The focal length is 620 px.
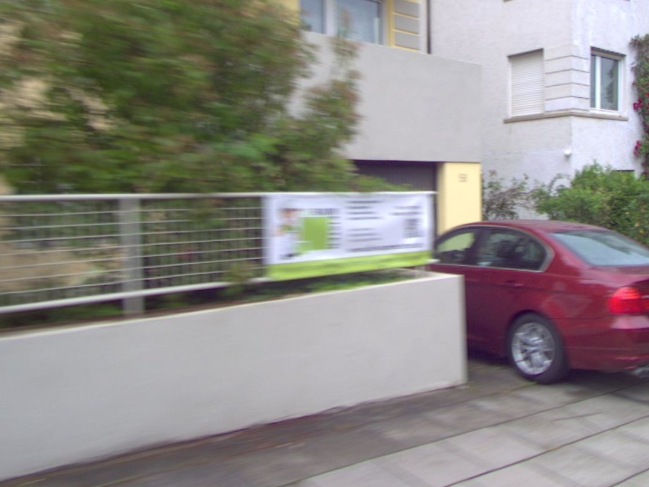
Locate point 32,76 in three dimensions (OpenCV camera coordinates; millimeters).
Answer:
(-1735, -966, 4006)

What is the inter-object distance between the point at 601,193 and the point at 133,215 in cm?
958

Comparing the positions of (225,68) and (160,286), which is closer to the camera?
(160,286)

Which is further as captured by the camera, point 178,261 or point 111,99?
point 178,261

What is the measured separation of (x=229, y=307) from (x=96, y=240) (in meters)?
0.93

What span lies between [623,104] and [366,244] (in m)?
13.5

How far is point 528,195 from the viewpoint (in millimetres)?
13044

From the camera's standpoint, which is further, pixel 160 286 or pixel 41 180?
pixel 41 180

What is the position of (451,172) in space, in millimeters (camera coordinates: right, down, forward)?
(2051, -1113, 9867)

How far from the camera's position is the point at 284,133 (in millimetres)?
5026

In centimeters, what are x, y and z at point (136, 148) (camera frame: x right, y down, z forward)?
(-116, -58, 409)

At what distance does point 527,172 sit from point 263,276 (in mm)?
12392

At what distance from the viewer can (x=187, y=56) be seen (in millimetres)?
3928

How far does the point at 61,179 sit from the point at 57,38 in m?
1.03

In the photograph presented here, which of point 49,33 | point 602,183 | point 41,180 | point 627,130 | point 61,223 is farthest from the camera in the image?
point 627,130

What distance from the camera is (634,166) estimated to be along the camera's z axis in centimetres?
1587

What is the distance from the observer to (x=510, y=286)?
5.64 meters

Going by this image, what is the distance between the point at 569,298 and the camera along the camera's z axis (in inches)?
200

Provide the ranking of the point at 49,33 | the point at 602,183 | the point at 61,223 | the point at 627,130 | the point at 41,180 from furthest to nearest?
1. the point at 627,130
2. the point at 602,183
3. the point at 41,180
4. the point at 61,223
5. the point at 49,33

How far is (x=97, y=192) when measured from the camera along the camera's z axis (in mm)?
4053

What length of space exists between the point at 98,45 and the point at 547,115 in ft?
42.1

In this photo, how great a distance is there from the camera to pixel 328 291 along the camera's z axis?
14.9ft

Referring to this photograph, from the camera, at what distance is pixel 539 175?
1506 cm
